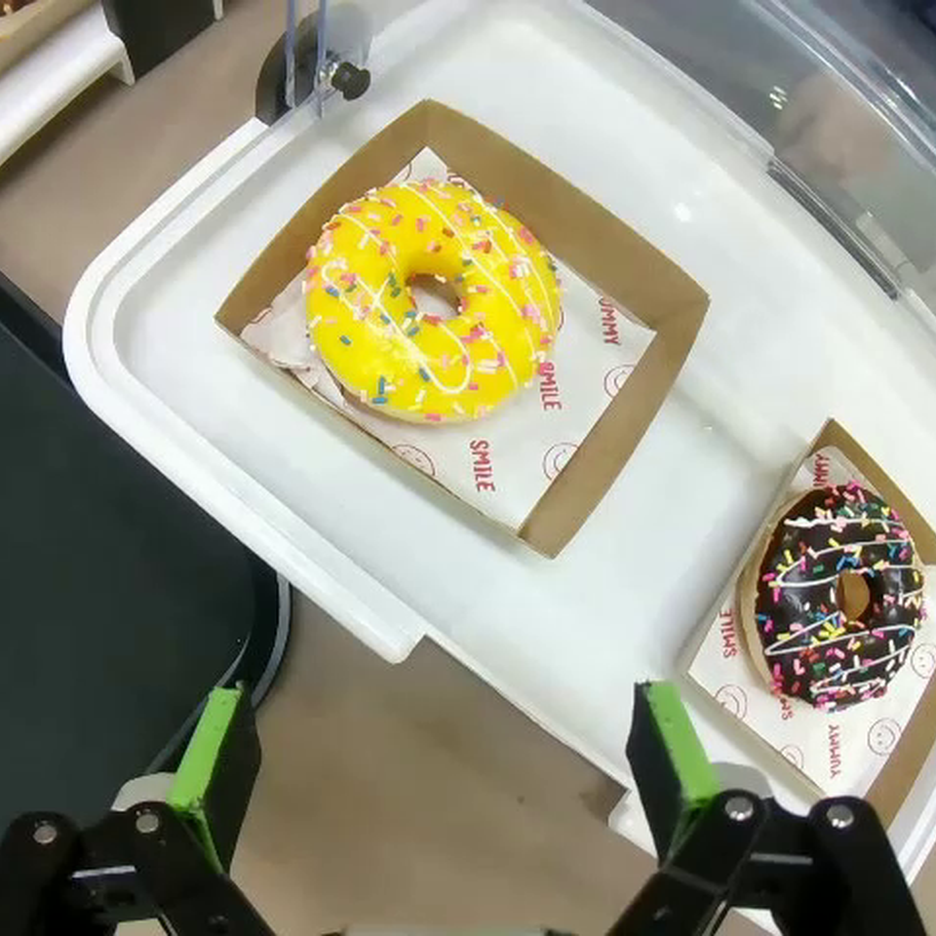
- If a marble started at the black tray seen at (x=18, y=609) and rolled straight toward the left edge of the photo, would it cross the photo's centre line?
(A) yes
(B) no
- (B) no
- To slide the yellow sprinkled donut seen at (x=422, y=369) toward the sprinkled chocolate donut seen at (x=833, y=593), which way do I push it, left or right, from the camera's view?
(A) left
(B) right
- (B) right
